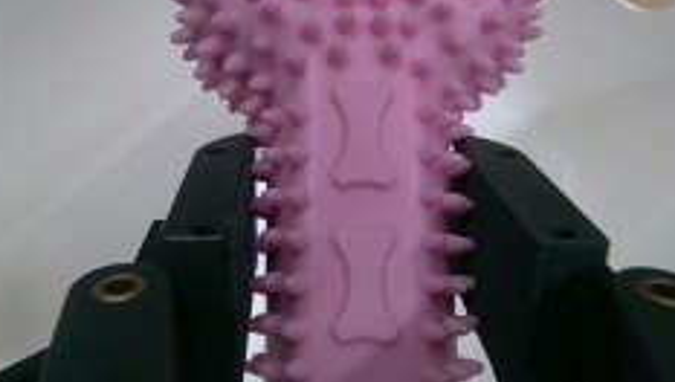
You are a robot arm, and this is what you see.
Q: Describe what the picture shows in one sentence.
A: A pink rubber toy covered in soft spikes sits between the two dark jaws of a gripper, in front of a pale, plain background.
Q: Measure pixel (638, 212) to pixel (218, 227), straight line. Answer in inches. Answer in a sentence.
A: A string stretched from pixel (638, 212) to pixel (218, 227) would measure 8 inches.
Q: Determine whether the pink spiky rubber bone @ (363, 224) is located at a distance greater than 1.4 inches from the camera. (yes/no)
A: Yes.
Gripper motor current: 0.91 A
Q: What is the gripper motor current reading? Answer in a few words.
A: 0.91 A
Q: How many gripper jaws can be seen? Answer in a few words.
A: Two jaws
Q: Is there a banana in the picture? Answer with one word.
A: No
